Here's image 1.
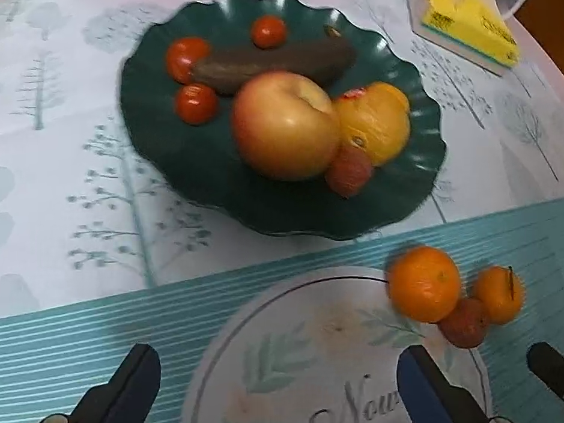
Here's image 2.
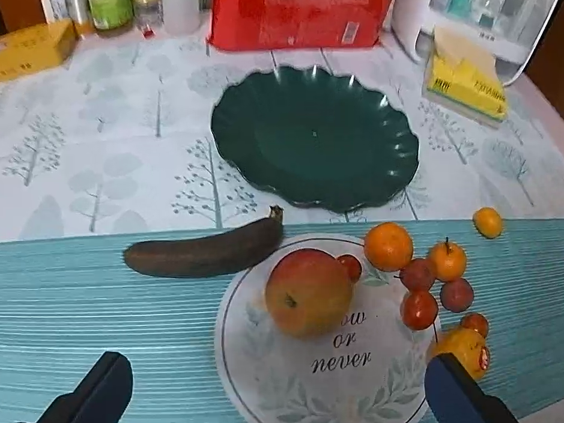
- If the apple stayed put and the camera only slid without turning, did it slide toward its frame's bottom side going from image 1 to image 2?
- no
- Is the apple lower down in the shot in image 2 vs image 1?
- yes
